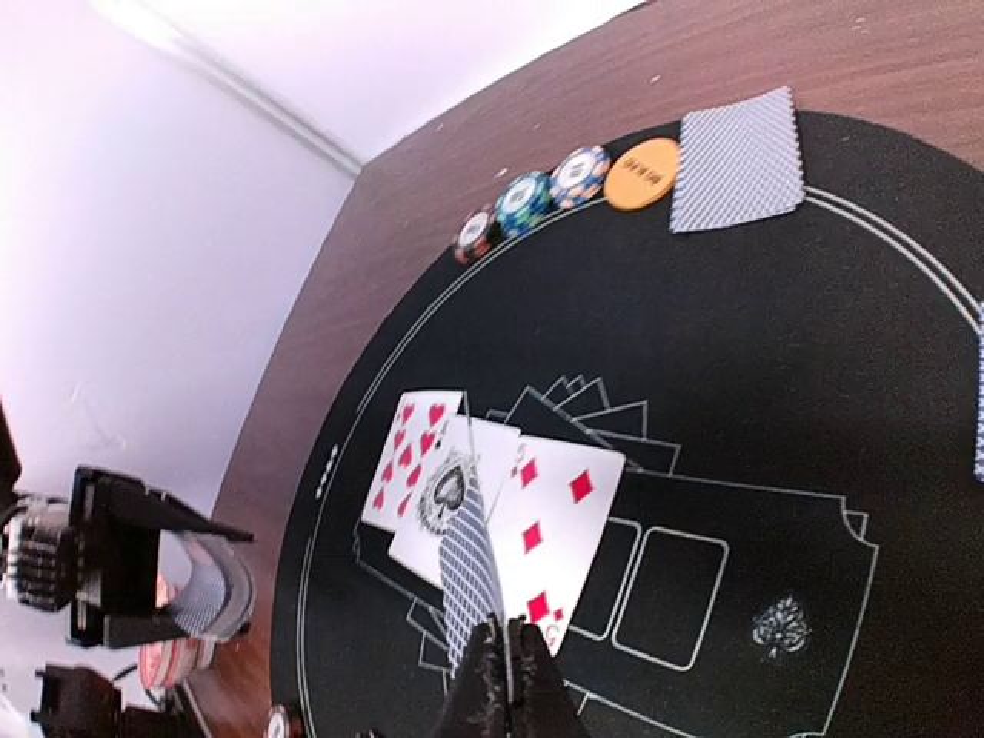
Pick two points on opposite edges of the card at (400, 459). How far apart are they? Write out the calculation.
Actual span ≈ 9.1 cm
Edges: (369, 523), (435, 390)
Span in pixels = √((435 - 369)² + (523 - 390)²) = 148 px
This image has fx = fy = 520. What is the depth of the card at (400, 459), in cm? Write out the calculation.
Distance = focal length × actual span / span in pixels = 520 × 9.1 / 148 = 32.0 cm
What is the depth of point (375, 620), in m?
0.256
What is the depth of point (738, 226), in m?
0.207
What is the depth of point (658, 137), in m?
0.268
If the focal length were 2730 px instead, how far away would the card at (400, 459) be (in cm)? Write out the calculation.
Distance = focal length × actual span / span in pixels = 2730 × 9.1 / 148 = 167.9 cm
